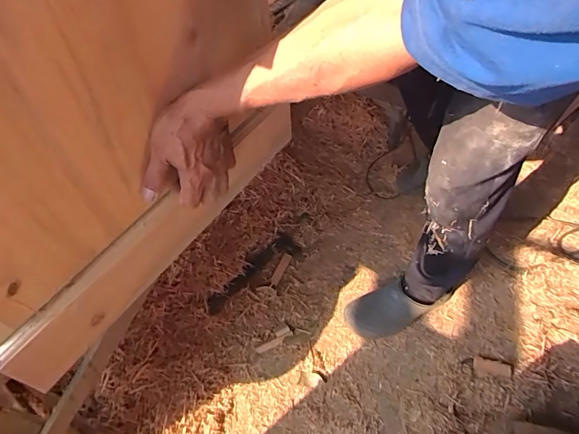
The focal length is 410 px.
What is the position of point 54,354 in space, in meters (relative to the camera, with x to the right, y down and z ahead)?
(-0.250, 0.147, 0.451)

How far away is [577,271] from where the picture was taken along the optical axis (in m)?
1.06

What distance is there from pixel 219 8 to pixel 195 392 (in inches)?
30.43

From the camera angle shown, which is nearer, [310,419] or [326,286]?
[310,419]

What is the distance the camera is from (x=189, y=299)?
95.4cm

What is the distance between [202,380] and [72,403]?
0.33 meters

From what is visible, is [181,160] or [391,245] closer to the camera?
[181,160]

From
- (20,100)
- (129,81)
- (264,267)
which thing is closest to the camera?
(20,100)

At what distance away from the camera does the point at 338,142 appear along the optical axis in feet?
4.23

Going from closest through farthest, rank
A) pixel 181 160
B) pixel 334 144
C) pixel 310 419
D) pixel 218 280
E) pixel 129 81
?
pixel 129 81 → pixel 181 160 → pixel 310 419 → pixel 218 280 → pixel 334 144

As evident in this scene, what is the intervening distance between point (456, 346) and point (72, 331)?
831 millimetres

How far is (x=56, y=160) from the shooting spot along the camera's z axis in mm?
363

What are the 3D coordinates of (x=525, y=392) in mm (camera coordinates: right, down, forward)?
(498, 370, 851)

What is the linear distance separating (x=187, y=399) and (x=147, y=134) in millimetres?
669

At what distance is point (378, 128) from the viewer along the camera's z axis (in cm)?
131.8

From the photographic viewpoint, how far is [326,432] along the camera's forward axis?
2.816 ft

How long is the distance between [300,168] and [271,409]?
61.4 centimetres

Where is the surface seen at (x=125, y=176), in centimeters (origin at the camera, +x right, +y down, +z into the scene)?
(-17.0, -4.2, 43.8)

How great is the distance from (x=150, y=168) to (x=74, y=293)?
15.5 cm

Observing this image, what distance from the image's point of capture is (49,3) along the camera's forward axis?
30.3 cm

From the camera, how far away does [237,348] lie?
0.98m

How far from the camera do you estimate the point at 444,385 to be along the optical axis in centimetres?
89.4

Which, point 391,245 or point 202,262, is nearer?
point 202,262
